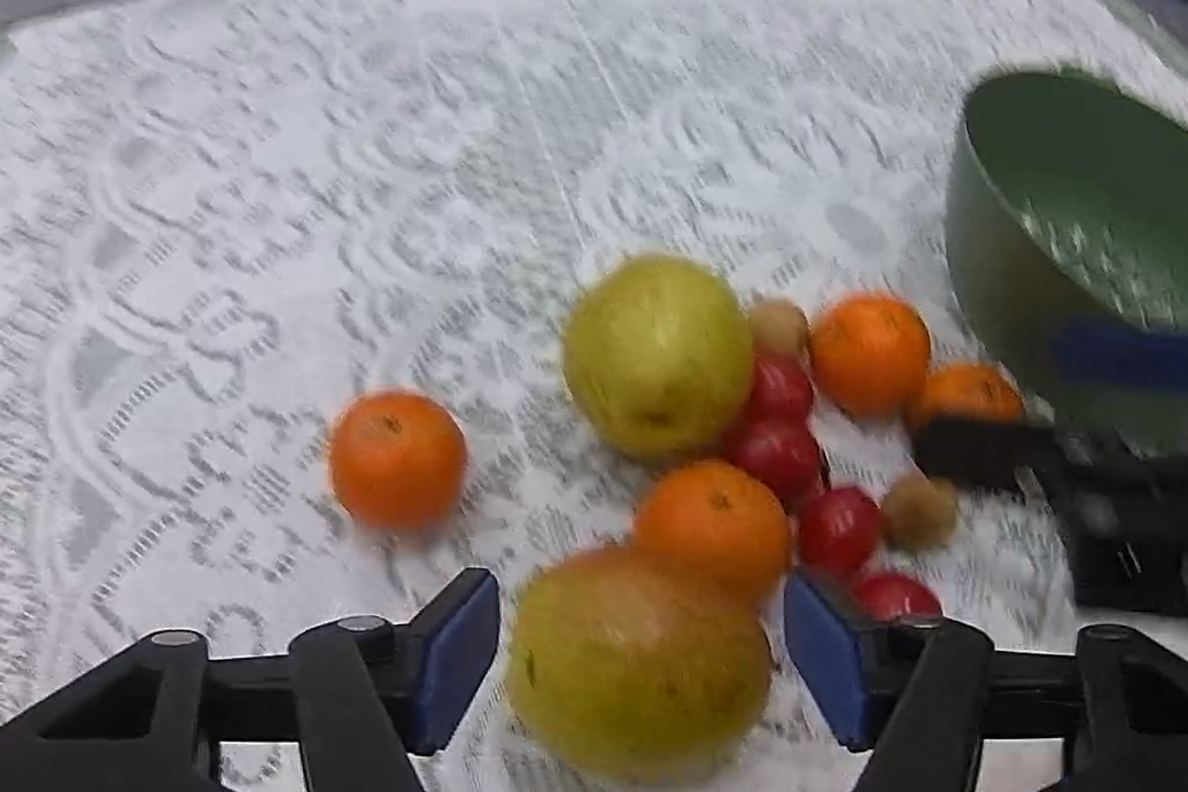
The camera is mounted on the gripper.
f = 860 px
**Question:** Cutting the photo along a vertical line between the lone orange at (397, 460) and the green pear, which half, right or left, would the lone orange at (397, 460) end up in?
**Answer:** left

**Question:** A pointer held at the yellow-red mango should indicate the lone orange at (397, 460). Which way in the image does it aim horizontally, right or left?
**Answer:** left

